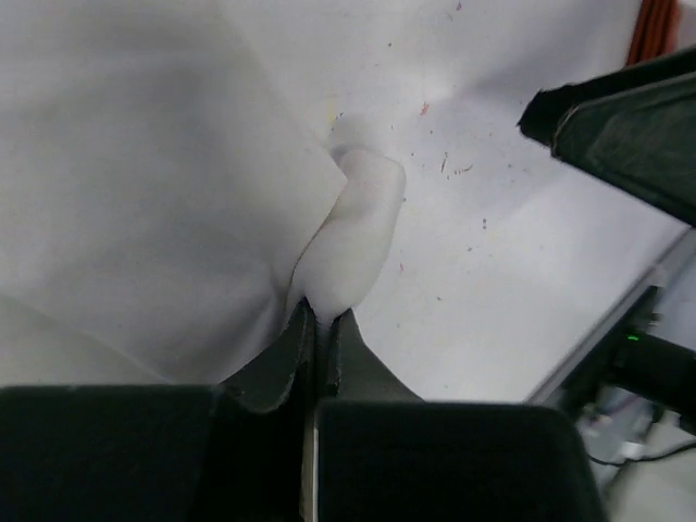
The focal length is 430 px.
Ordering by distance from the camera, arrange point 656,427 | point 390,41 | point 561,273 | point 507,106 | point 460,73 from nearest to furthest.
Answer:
1. point 390,41
2. point 460,73
3. point 507,106
4. point 561,273
5. point 656,427

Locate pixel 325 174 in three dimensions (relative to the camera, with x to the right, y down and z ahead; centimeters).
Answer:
(-0.7, -3.1, 14.6)

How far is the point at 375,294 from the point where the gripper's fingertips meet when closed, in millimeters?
42

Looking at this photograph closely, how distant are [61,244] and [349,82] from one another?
0.100 meters

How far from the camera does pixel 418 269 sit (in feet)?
0.656

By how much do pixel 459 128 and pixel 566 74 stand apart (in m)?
0.094

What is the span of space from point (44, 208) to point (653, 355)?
48.7cm

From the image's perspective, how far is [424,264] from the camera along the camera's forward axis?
7.95 inches

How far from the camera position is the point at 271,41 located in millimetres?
124

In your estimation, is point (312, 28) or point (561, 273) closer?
point (312, 28)

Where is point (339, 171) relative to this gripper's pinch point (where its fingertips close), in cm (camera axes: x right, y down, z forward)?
(0.4, -5.0, 0.0)

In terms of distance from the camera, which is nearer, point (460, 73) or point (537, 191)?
point (460, 73)

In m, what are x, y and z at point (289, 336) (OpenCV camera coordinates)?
(-0.015, 0.019, 0.110)

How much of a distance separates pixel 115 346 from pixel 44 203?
0.144 feet

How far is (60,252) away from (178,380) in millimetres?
53

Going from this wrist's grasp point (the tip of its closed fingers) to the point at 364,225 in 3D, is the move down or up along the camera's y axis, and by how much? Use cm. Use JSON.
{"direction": "up", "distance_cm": 3.1}

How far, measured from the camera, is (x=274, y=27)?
0.403 feet

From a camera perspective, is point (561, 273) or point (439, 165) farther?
point (561, 273)

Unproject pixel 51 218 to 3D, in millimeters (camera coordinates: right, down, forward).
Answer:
(-72, -11, 102)

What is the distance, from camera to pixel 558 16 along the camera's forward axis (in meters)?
0.212

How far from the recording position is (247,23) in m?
0.118

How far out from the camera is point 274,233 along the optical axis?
14.1 centimetres

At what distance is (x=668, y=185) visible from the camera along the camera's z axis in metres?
0.102

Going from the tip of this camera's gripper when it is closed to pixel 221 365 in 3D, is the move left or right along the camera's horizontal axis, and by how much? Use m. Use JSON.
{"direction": "left", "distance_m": 0.037}

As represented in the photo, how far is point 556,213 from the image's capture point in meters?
0.276

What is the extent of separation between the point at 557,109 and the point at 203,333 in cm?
13.7

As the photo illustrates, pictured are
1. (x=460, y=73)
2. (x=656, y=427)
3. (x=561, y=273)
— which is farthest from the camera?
(x=656, y=427)
